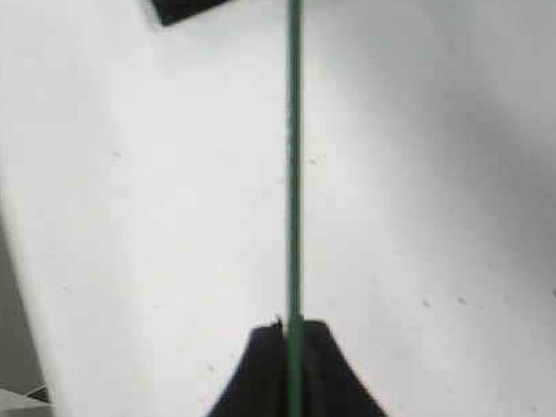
(1) Estimate the distance from the camera to pixel <370, 170>. A rough figure will do.
Solution: The camera depth at pixel <370, 170> is 12 inches.
(2) Estimate the distance from the camera to pixel <444, 237>. A rough figure will do.
Solution: The camera depth at pixel <444, 237> is 11 inches.
(3) Estimate the distance from the camera to pixel <90, 283>. A rough figure will do.
Solution: The camera depth at pixel <90, 283> is 11 inches.
(4) Estimate the distance from the camera to pixel <2, 167>. A rough figure will do.
Solution: The camera depth at pixel <2, 167> is 13 inches.
(5) Estimate the distance from the camera to pixel <466, 229>. A rough figure will do.
Solution: The camera depth at pixel <466, 229> is 11 inches.
(6) Estimate the distance from the camera to pixel <475, 164>. A rough figure will do.
Solution: The camera depth at pixel <475, 164> is 12 inches.
